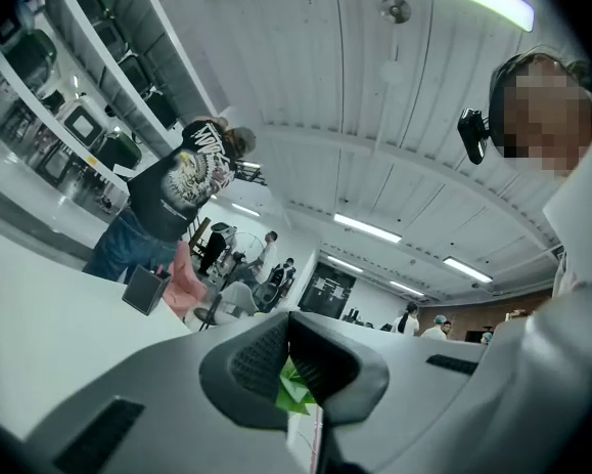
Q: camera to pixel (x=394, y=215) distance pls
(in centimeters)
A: Approximately 269.7 cm.
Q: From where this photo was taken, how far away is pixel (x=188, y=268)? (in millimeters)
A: 1583 mm or so.
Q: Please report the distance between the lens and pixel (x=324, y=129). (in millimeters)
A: Its depth is about 1894 mm.
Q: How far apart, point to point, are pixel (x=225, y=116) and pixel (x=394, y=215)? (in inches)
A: Close to 127.7 in.
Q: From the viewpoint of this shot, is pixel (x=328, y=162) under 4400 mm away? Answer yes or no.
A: Yes.
